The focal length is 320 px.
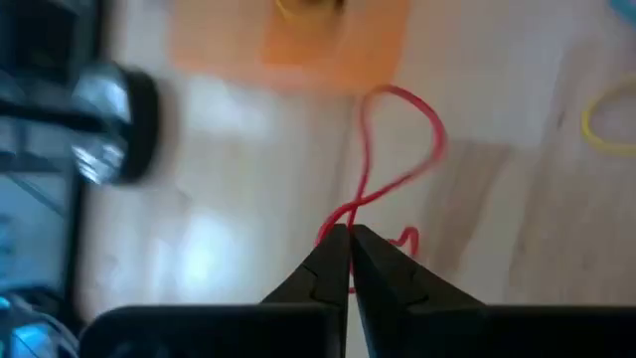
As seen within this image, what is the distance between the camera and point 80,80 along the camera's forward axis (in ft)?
1.16

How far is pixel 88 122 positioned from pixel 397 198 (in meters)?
0.33

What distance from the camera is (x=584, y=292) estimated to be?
13.2cm

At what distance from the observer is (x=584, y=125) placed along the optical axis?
0.13m

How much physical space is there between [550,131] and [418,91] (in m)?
0.06

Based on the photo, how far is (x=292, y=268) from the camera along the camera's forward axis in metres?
0.22

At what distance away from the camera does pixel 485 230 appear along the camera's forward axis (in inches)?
6.02

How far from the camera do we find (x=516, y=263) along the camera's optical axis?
0.15 m

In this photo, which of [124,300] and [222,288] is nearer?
[222,288]

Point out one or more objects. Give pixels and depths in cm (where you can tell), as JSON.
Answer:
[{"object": "red rubber band", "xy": [398, 149]}, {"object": "orange-red bin", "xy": [297, 40], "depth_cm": 21.7}, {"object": "strand", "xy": [356, 203]}]

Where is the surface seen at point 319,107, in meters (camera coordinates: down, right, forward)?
(-0.048, -0.001, 0.208)

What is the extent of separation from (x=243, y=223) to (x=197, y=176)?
6.9 cm

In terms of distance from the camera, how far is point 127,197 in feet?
1.12

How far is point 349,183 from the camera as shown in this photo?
7.66 inches

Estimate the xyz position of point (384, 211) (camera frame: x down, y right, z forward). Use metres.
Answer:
(0.017, 0.036, 0.182)

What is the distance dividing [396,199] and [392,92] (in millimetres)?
60

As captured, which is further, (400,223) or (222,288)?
(222,288)

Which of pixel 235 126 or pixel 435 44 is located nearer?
pixel 435 44
